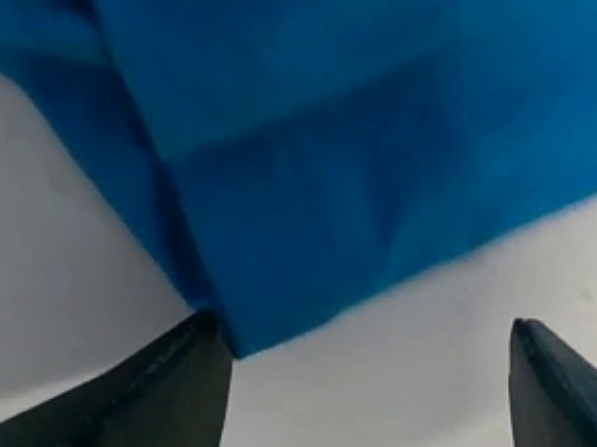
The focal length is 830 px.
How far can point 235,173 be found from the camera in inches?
5.28

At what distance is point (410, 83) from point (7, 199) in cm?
6.7

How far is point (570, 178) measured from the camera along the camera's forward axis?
153mm

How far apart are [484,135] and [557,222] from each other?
0.111ft

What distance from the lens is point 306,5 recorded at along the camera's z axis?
0.118 m

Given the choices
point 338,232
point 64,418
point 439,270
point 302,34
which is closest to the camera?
point 64,418

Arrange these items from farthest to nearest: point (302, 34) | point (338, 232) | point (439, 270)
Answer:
1. point (439, 270)
2. point (338, 232)
3. point (302, 34)

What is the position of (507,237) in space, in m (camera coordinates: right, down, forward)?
(0.042, 0.003, 0.161)

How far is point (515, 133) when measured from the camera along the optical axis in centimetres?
14.3

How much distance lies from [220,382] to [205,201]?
32 mm

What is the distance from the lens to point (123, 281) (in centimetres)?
14.7

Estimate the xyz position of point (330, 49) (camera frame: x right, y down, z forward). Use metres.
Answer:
(0.005, -0.025, 0.122)

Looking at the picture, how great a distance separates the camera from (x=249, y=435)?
0.562 feet

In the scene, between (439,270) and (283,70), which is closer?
(283,70)

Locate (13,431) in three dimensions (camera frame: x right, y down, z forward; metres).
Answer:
(-0.031, 0.023, 0.094)

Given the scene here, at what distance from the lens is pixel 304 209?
0.139m

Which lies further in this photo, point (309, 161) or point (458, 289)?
point (458, 289)

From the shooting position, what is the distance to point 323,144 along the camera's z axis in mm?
136

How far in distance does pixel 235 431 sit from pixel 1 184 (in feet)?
0.224

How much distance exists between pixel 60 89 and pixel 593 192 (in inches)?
3.92

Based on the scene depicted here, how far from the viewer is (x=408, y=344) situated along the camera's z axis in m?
0.170

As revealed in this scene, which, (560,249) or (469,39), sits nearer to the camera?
(469,39)
